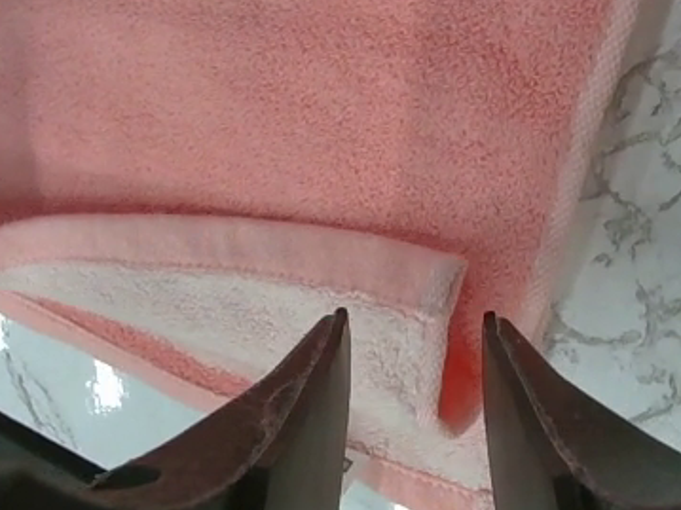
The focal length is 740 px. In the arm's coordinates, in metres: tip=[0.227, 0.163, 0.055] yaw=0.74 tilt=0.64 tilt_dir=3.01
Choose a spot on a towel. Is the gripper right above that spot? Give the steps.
Towel: at (247, 50)
Going straight down, the gripper lands at: (478, 266)
Offset right in the picture ≈ -0.061 m
Offset up in the picture ≈ 0.047 m
Picture right, in the arm's axes = (cos(yaw), sin(yaw)) = (cos(0.74), sin(0.74)) = (0.738, 0.674)
Picture up, in the arm's axes = (-sin(yaw), cos(yaw)) = (-0.674, 0.738)
Move = offset right × picture right + offset up × picture up = -0.061 × (0.738, 0.674) + 0.047 × (-0.674, 0.738) = (-0.077, -0.006) m
Target = tip + move = (0.227, 0.163) + (-0.077, -0.006) = (0.150, 0.157) m
Length of the move = √((-0.077)² + (-0.006)²) = 0.077 m
Lined up (within 0.02 m)? 0.077 ≥ 0.02, so no
